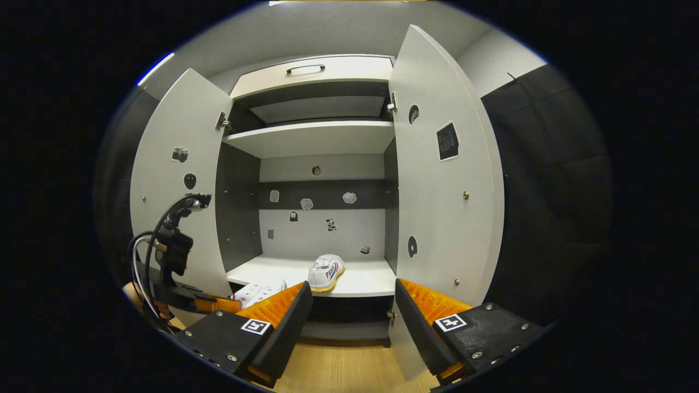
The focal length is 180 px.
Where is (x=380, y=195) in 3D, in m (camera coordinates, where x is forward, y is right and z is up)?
(0.696, 0.121, 0.023)

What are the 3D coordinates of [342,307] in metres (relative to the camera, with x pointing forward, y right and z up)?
(0.552, -0.033, -0.464)

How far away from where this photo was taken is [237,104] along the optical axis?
1.382 ft

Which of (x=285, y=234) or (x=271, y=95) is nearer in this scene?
(x=271, y=95)

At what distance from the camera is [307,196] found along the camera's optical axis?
68.1 cm

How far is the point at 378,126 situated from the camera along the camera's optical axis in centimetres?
42.0

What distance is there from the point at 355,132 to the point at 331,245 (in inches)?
19.11

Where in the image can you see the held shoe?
(259,292)

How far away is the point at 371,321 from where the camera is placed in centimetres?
48.2

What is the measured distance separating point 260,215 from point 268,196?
0.325ft

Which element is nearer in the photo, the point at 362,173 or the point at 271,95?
the point at 271,95

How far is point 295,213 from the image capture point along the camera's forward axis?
26.61 inches

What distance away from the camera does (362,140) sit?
522 millimetres

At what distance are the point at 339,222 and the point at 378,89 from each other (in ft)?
1.86

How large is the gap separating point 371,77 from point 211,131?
0.50m

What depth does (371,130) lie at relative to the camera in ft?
1.45

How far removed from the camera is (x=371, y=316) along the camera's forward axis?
19.84 inches
